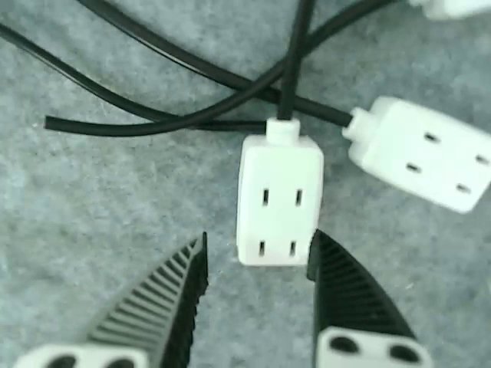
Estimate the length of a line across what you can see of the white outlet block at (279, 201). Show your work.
Actual size ≈ 5.6 cm
Opposite edges: (276, 265), (283, 120)
Size in the image = √((283 − 276)² + (265 − 120)²) = 145 px
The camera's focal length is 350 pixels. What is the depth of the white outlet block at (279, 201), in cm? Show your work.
Distance from the camera = focal length × actual size / size in the image = 350 × 5.6 / 145 = 13.5 cm
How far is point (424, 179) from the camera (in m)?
0.128
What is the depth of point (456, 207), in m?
0.132
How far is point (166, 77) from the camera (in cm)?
13.0
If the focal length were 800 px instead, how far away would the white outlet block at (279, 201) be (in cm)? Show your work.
Distance from the camera = focal length × actual size / size in the image = 800 × 5.6 / 145 = 30.9 cm
